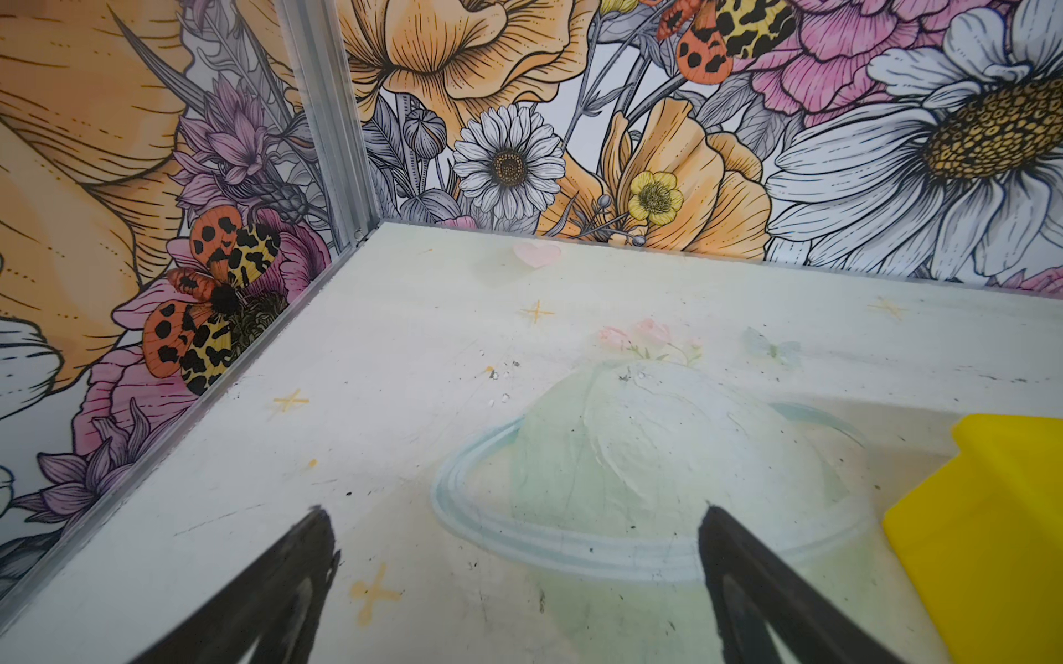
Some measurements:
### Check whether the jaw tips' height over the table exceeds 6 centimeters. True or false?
true

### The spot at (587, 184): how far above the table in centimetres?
4.8 centimeters

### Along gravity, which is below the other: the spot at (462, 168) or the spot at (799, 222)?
the spot at (799, 222)

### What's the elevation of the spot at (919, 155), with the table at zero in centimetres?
10.3 centimeters

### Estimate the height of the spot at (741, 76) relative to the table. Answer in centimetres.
15.5 centimeters

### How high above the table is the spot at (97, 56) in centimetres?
17.3 centimeters

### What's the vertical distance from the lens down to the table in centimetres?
20.6 centimeters

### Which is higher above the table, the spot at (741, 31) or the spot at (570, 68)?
the spot at (741, 31)

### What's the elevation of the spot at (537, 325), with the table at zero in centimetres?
0.0 centimeters

